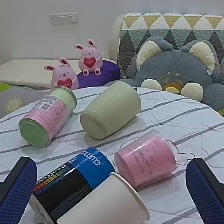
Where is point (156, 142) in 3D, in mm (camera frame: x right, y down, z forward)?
(58, 40, 301)

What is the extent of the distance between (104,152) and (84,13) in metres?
1.174

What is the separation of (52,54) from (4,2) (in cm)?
61.0

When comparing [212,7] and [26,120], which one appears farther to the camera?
[212,7]

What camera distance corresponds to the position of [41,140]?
0.394 m

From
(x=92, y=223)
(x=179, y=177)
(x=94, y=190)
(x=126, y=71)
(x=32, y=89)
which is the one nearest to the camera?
(x=92, y=223)

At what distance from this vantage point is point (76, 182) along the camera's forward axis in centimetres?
26.3

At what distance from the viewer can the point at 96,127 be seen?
0.390 m

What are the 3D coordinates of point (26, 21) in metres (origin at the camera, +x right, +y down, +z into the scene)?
(-0.628, -0.665, 1.548)

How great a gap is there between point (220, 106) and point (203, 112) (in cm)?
40.3

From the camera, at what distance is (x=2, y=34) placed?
5.650ft

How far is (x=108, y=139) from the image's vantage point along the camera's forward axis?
1.350 feet

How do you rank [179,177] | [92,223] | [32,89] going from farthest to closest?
[32,89], [179,177], [92,223]

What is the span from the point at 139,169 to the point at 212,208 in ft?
0.675

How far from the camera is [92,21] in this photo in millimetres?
1341

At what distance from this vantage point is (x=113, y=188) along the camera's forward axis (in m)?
0.234

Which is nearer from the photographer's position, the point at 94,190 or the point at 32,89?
the point at 94,190

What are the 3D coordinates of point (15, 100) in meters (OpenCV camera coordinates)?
(-0.525, -0.055, 1.188)

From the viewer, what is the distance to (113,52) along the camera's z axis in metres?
1.176

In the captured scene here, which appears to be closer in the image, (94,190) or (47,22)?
(94,190)

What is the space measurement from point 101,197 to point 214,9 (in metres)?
1.111

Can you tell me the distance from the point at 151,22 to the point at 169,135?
33.09 inches

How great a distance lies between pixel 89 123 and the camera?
40.0cm
